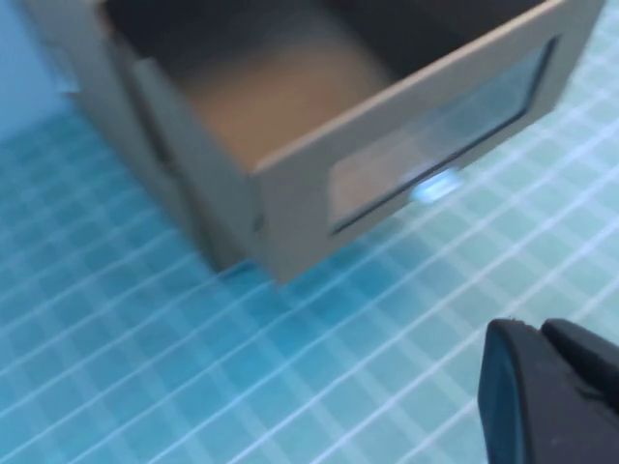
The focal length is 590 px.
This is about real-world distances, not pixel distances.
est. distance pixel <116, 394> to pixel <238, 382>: 10.3 centimeters
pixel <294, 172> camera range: 30.4 centimeters
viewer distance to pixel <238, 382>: 48.6 centimeters
